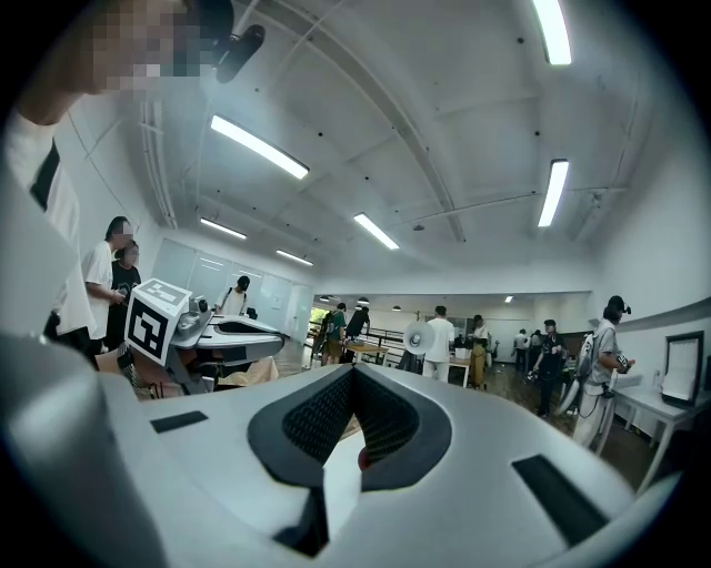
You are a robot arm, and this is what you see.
The spot at (204, 287) lies at roughly 13.3 feet from the camera.
The spot at (307, 196) lies at roughly 10.9 feet from the camera.
The spot at (443, 153) lies at roughly 5.7 feet from the camera.
The spot at (466, 233) lies at roughly 10.7 feet from the camera.
The spot at (484, 229) lies at roughly 9.6 feet from the camera.
The spot at (292, 209) lies at roughly 12.5 feet from the camera.
